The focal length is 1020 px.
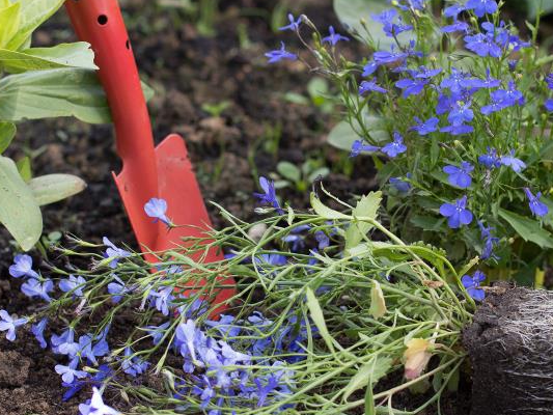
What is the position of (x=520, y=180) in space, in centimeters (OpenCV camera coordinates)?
(52, -6, 216)

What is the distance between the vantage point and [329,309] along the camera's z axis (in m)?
2.10

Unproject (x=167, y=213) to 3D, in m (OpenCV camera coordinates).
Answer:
(-0.26, 0.01, 2.41)

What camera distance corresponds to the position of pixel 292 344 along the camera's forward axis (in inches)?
80.3

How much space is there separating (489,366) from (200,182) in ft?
3.85

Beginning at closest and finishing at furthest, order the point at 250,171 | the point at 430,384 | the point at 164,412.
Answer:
1. the point at 164,412
2. the point at 430,384
3. the point at 250,171

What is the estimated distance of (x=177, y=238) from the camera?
2.40 m

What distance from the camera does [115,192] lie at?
2.77 metres

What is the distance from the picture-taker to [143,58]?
3337mm

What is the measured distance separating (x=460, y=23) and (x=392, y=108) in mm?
226

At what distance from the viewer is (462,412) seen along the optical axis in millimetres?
2068

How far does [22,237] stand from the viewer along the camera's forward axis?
2.07 metres

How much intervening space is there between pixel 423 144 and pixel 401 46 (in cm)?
22

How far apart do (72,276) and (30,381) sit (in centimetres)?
30

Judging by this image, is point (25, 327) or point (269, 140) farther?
point (269, 140)

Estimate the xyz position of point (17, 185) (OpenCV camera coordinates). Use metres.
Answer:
(-0.54, -0.05, 2.14)

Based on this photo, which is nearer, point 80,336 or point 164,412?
point 164,412

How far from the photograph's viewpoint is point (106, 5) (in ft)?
7.31

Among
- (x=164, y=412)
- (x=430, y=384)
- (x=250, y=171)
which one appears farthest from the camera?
(x=250, y=171)

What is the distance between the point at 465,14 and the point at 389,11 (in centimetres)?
52

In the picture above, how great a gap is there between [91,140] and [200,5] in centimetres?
88

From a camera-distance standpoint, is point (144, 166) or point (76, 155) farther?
point (76, 155)

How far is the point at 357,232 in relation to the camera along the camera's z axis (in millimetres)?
1938
